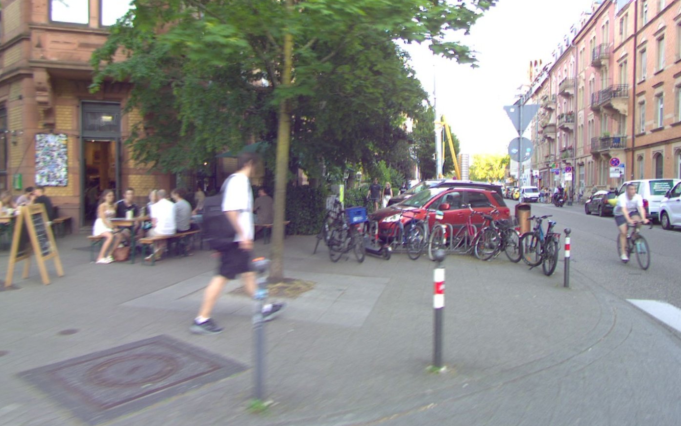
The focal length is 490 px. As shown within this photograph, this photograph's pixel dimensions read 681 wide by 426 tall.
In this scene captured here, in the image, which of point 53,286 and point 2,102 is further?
point 2,102

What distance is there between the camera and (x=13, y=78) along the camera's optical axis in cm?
1315

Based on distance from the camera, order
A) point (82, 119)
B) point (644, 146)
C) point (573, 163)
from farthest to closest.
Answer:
1. point (573, 163)
2. point (644, 146)
3. point (82, 119)

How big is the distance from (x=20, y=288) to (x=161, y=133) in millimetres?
6200

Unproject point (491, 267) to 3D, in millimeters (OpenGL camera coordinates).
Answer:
(2834, -979, -9455)

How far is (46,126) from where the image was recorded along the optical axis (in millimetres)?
12903

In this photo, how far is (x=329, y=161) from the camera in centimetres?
1230

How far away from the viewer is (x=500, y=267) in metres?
9.47

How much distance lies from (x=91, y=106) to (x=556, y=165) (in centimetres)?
5397

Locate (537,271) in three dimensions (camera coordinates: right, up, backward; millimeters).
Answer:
(3605, -1030, -9297)

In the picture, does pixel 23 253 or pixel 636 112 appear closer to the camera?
pixel 23 253

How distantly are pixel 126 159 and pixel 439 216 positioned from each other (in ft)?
29.3

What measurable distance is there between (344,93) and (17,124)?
9980mm

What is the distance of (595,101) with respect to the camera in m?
40.8

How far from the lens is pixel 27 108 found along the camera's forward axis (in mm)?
12700

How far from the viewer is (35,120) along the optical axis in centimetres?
1278

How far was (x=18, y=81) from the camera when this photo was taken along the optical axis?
42.5 feet

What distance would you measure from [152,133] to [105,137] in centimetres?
274

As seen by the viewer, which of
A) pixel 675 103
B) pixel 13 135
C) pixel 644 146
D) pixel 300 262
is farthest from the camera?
pixel 644 146

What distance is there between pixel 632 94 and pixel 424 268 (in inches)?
1318

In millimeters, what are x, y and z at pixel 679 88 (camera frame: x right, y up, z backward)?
(18810, 6662, -28333)

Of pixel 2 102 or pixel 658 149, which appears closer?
pixel 2 102

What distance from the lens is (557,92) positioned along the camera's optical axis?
60.3 m
